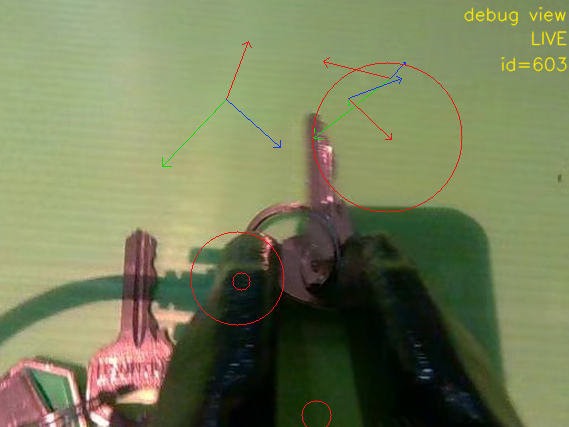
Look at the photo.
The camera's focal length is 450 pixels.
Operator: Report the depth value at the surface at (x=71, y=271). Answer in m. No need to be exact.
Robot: 0.11 m
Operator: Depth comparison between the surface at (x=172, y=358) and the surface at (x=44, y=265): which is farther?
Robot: the surface at (x=44, y=265)
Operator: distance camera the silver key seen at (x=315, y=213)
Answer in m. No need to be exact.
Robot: 0.12 m
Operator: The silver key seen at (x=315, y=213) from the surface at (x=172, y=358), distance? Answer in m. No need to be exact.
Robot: 0.06 m
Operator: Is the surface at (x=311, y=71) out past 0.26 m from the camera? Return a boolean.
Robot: false
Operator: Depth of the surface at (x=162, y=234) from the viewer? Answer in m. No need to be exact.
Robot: 0.12 m
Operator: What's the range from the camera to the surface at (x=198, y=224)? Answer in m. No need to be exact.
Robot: 0.12 m
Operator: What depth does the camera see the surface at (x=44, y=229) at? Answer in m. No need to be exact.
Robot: 0.12 m
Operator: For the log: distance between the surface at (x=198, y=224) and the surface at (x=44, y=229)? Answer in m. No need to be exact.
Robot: 0.04 m
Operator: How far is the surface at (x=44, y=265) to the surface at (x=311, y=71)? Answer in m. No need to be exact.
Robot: 0.09 m
